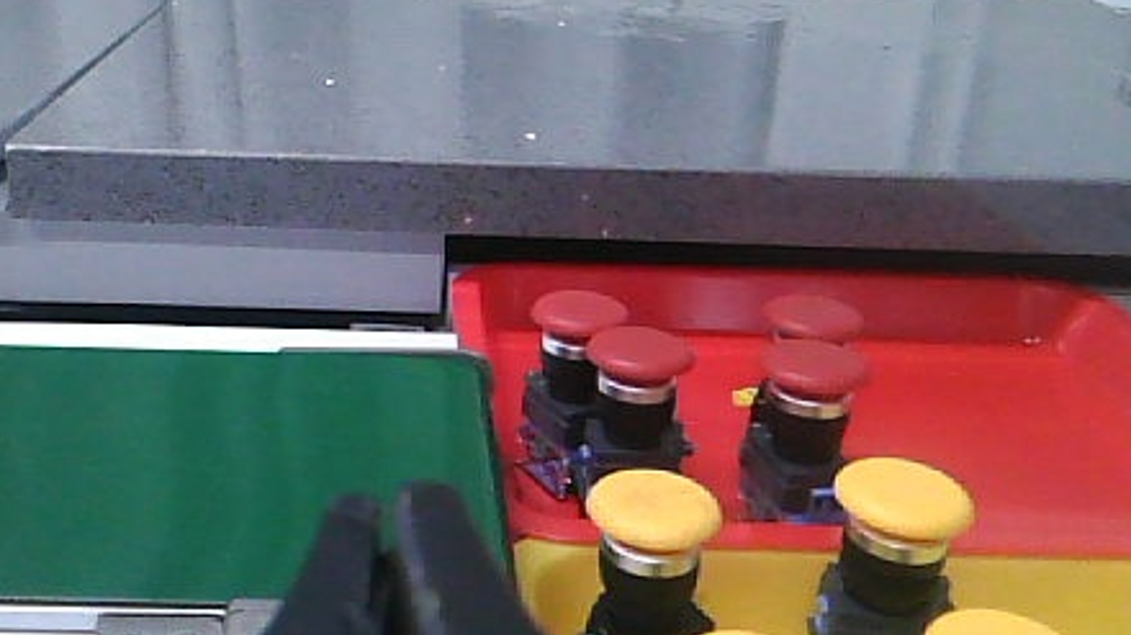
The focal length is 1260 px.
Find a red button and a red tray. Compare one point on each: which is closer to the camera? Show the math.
Red button: at (638, 356), depth ≈ 45.3 cm
Red tray: at (1021, 386), depth ≈ 60.6 cm
Compare the depths: 45.3 < 60.6
Closer to the camera: red button
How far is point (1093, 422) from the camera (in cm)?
57.4
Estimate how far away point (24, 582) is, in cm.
33.6
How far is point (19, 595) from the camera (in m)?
0.330
